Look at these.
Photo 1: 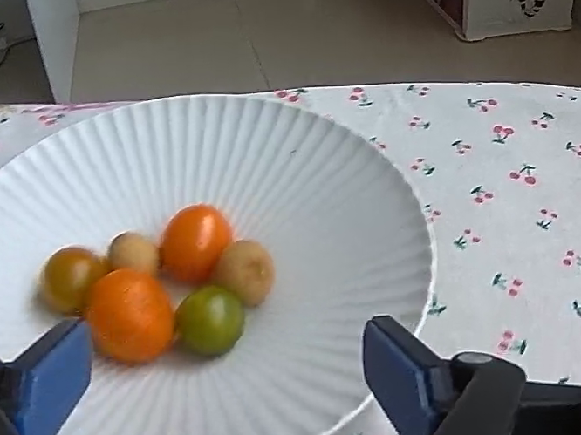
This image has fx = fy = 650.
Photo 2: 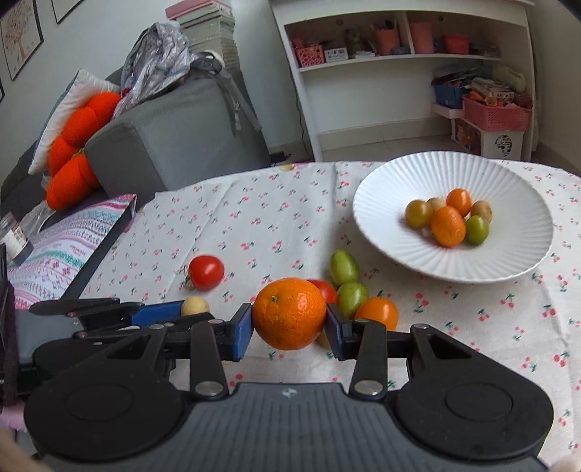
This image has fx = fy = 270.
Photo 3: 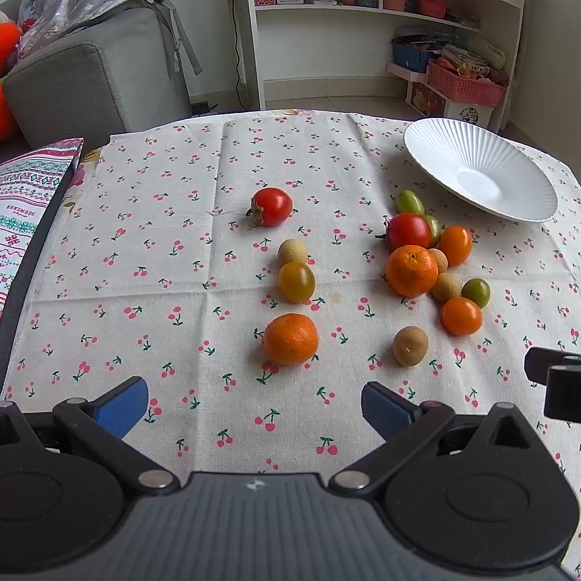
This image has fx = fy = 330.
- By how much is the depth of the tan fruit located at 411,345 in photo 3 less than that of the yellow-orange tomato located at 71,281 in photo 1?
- 1.9 in
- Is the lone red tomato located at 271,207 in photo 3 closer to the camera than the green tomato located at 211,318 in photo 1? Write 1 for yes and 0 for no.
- 0
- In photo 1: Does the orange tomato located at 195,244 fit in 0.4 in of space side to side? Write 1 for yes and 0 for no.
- 0
